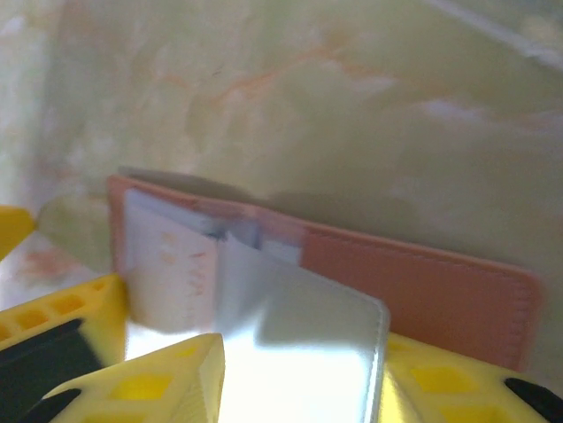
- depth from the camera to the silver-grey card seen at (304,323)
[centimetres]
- 10.4 centimetres
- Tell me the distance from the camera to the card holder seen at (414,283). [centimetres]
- 9.0 centimetres
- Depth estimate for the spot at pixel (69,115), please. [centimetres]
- 17.3 centimetres
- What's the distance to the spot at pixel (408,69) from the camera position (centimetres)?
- 8.7 centimetres
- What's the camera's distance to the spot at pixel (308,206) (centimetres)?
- 10.7 centimetres
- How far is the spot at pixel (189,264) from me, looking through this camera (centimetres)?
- 12.9 centimetres
